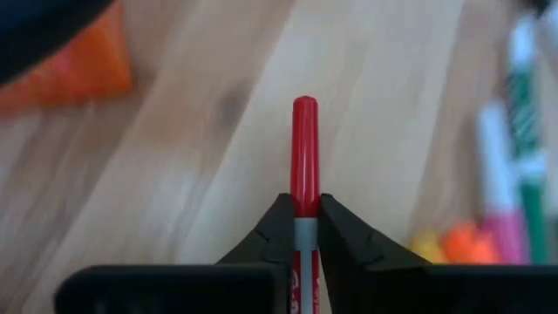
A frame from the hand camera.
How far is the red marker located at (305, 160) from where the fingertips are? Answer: 2.2 cm
